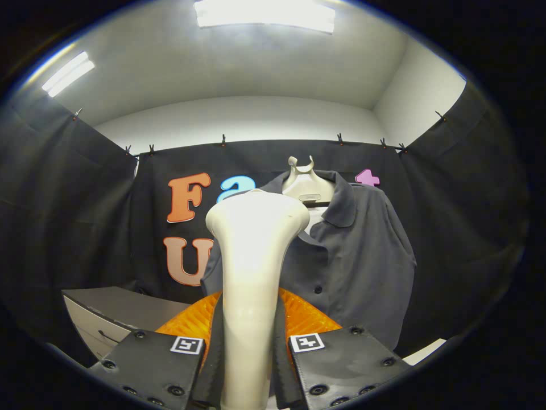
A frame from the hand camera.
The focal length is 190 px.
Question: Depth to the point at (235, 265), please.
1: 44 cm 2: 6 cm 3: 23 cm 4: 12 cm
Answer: 4

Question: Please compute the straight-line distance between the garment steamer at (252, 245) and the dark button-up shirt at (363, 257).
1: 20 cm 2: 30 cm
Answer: 2

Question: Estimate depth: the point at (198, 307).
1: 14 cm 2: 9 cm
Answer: 2

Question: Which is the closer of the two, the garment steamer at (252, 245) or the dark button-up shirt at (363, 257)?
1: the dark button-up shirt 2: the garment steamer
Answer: 2

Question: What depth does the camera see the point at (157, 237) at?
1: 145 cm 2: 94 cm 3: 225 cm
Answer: 2

